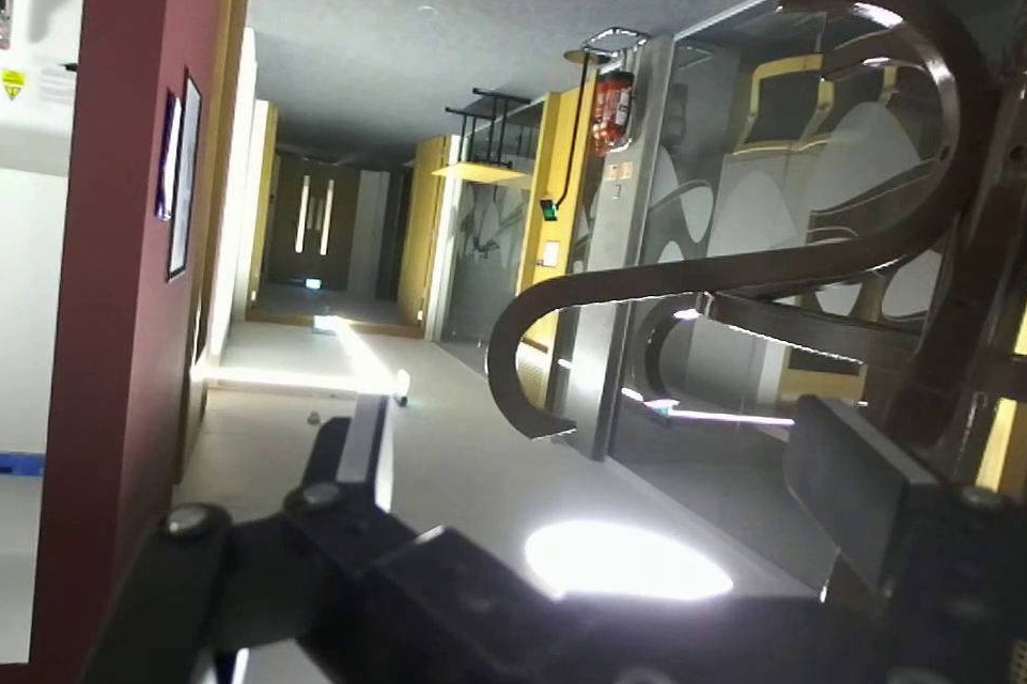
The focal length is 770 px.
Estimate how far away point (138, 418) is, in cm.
218.8
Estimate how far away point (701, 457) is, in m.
4.790
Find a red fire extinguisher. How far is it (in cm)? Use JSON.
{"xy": [616, 81], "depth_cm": 561.3}
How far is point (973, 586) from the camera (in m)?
0.092
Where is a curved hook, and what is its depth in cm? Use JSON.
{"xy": [768, 274], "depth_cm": 42.9}
